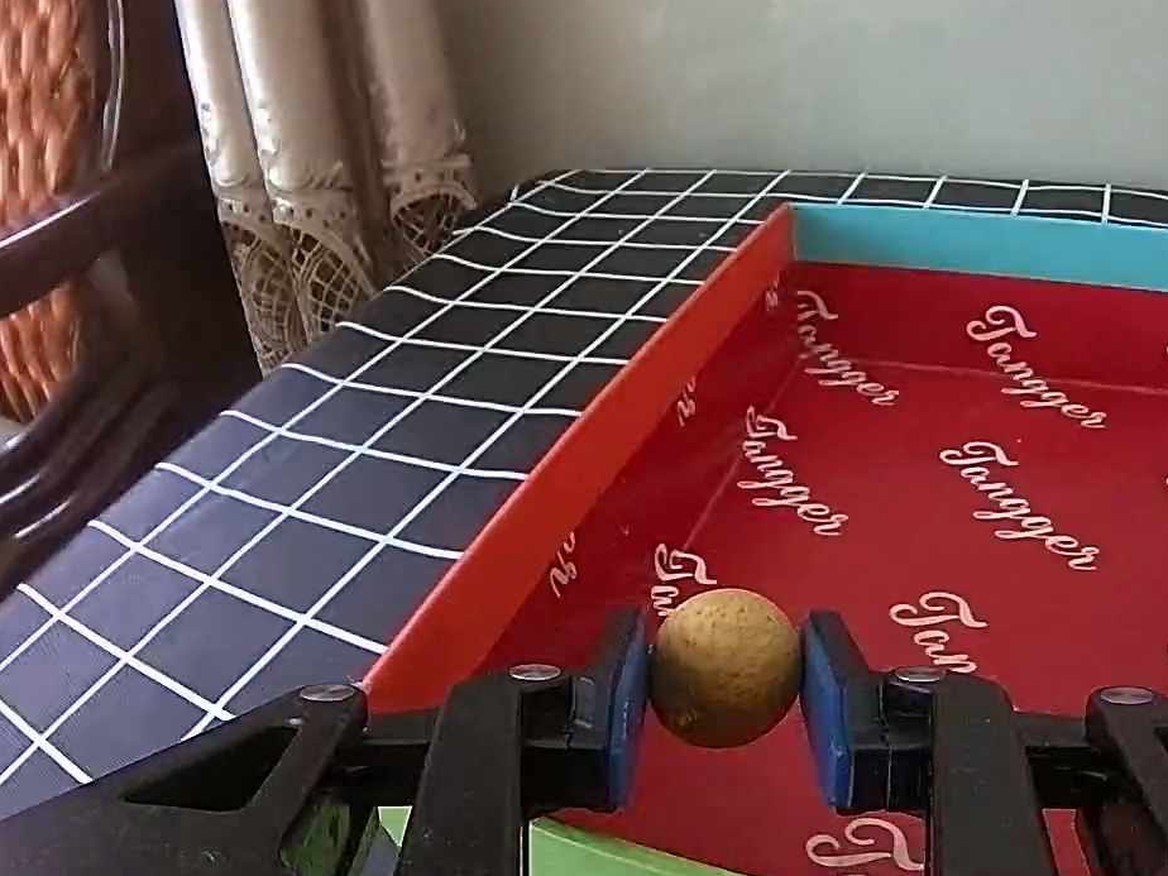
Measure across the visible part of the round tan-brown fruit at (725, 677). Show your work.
Physical size ≈ 2.2 cm
Endpoints: (725, 588), (725, 748)
Size in pixels = 748 - 588 = 160 px
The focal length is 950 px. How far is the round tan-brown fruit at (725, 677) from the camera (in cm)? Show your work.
Depth = focal length * physical size / size in pixels = 950 * 2.2 / 160 = 13.1 cm
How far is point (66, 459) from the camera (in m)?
0.56
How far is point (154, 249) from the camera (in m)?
0.58
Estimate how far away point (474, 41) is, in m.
0.61
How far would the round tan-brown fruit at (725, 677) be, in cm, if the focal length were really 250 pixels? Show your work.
Depth = focal length * physical size / size in pixels = 250 * 2.2 / 160 = 3.4 cm
